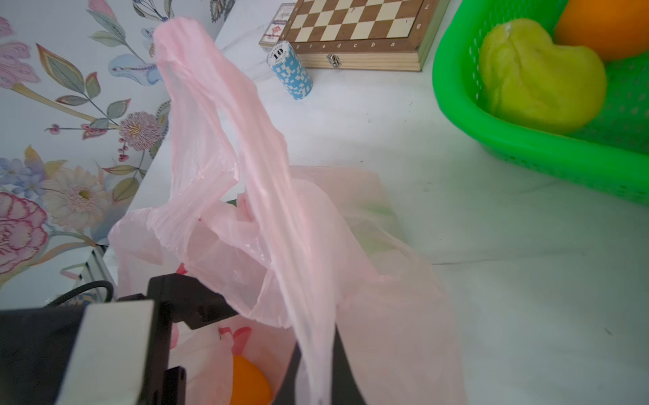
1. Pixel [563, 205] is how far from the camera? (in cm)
17.9
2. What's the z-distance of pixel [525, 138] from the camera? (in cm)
12.5
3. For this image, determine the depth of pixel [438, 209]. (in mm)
220
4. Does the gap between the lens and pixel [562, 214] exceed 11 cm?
Yes
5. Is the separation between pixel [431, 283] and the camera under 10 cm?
No
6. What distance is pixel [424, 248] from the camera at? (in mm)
216
